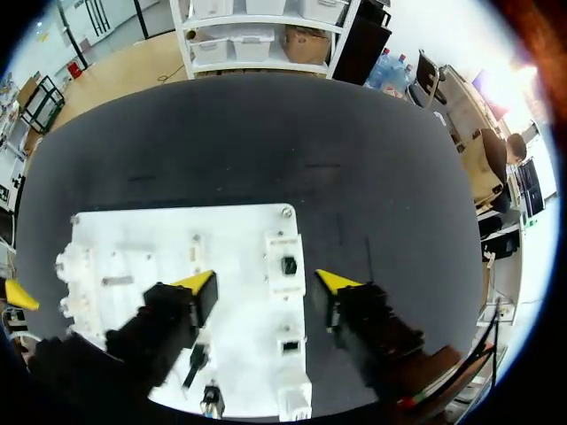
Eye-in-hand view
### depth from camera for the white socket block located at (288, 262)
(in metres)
Approx. 0.141 metres

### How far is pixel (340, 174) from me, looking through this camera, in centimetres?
Approx. 20.1 centimetres

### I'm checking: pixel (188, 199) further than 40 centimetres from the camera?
No

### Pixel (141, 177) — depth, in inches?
Approx. 7.0 inches

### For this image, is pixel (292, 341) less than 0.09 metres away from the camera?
No

